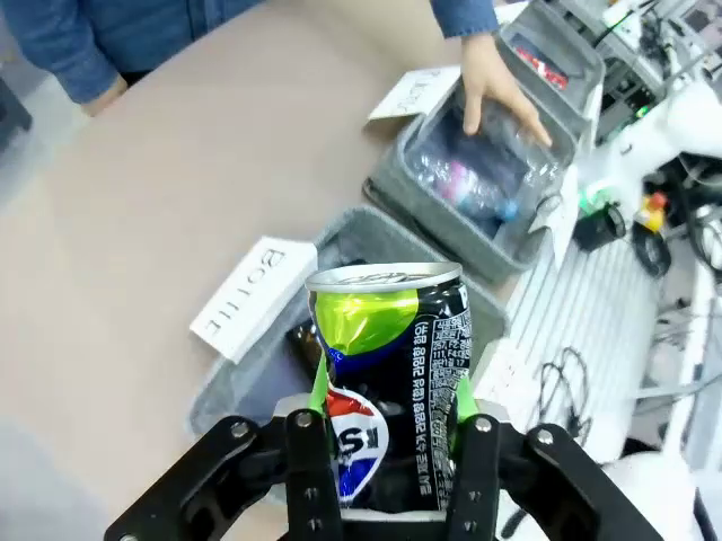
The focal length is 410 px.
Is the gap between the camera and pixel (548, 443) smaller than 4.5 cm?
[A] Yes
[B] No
B
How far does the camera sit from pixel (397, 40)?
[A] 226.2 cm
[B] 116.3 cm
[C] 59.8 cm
C
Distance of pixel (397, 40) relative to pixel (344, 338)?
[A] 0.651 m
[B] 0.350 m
A
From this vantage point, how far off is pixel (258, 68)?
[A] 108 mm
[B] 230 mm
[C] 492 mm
C
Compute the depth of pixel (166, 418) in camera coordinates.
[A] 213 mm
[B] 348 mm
B
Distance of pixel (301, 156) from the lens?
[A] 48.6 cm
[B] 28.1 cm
A
